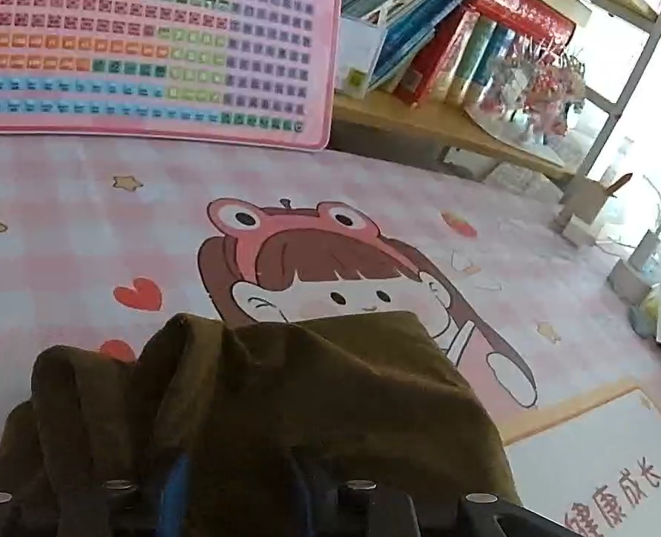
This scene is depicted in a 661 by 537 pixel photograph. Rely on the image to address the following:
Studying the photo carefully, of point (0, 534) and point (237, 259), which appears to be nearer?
point (0, 534)

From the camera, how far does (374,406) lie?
0.534ft

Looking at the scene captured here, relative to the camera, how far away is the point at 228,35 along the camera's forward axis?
1.389 ft

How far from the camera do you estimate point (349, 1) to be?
21.21 inches

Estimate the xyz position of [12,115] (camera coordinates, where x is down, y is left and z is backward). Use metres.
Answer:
(-0.113, 0.214, -0.329)

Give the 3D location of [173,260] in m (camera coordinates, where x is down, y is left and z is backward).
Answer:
(-0.005, 0.085, -0.295)

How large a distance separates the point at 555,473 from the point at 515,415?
4.3cm

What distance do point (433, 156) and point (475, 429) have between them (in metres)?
0.539

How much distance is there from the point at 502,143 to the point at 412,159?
0.169m

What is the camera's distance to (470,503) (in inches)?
3.61

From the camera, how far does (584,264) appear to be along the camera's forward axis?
2.001ft

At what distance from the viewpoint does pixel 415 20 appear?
23.45 inches

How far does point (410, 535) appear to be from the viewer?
8.0 cm

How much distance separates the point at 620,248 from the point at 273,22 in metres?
0.569

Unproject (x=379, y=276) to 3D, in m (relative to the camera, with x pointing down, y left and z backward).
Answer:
(0.005, -0.033, -0.373)

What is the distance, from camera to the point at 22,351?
0.203 metres

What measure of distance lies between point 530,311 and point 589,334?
0.249 ft

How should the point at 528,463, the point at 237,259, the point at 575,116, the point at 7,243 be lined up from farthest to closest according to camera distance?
the point at 575,116, the point at 237,259, the point at 528,463, the point at 7,243

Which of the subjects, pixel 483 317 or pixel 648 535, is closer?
pixel 648 535

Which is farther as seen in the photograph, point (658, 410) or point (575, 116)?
point (575, 116)

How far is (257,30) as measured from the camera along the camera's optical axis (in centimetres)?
43.9

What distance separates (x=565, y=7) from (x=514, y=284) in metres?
0.466

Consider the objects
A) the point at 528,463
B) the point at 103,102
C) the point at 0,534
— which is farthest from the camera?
the point at 103,102
